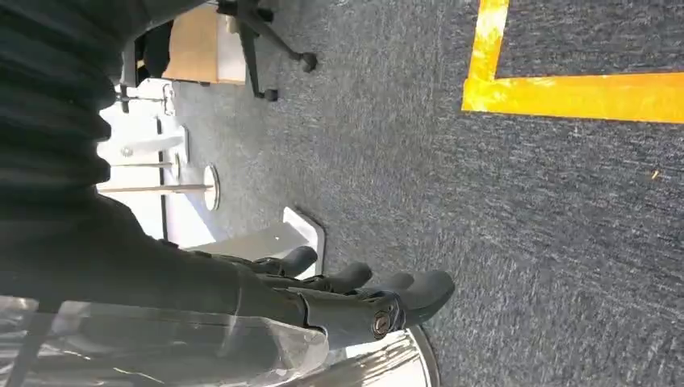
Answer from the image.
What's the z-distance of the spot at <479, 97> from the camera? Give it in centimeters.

65.0

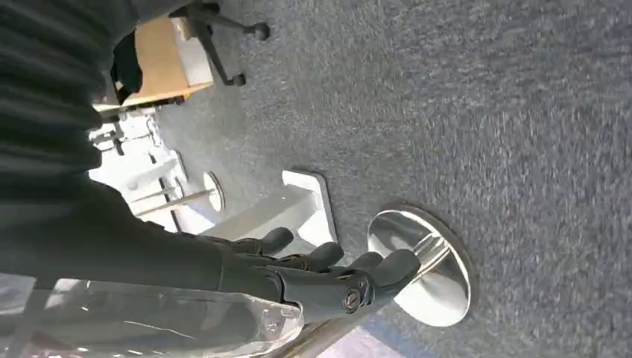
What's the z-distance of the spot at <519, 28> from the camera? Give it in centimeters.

52.7

